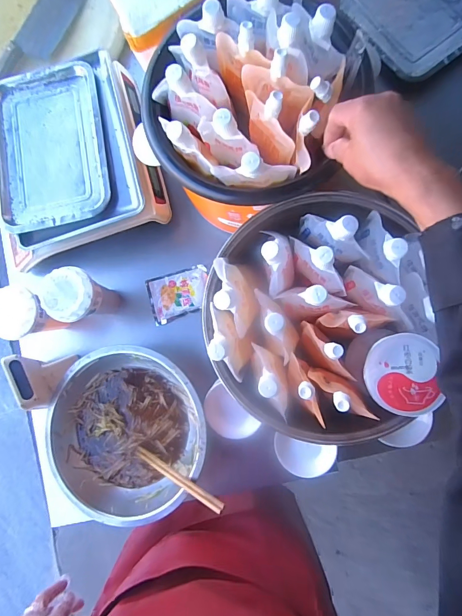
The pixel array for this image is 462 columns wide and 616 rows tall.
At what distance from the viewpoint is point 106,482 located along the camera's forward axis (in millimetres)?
641

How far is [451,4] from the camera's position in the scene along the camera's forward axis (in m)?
0.637

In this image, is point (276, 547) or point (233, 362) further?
point (276, 547)

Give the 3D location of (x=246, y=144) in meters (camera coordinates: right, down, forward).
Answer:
(0.019, -0.202, 0.445)

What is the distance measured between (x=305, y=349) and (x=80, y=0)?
0.794 meters

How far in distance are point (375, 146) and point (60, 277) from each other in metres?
0.478

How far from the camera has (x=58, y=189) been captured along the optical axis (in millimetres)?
621

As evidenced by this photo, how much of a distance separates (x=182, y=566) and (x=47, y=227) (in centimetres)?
53.2

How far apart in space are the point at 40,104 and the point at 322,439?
0.716 m

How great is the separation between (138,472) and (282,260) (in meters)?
0.456

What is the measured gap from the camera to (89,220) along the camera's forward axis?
0.612m

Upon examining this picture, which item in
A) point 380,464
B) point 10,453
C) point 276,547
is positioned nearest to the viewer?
point 276,547

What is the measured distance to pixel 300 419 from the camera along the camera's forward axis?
0.470 meters

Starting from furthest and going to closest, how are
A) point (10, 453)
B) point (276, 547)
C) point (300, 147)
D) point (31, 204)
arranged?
point (10, 453) → point (31, 204) → point (276, 547) → point (300, 147)

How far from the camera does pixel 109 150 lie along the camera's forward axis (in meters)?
0.615

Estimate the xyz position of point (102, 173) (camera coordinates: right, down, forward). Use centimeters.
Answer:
(-21.6, -22.7, 61.2)

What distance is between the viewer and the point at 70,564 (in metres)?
1.382

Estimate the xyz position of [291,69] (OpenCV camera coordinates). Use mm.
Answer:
(77, -302, 456)

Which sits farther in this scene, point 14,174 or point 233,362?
point 14,174

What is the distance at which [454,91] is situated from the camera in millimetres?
669

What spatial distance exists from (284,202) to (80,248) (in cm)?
40.3

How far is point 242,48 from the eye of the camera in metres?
0.436

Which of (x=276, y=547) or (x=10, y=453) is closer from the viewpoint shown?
(x=276, y=547)
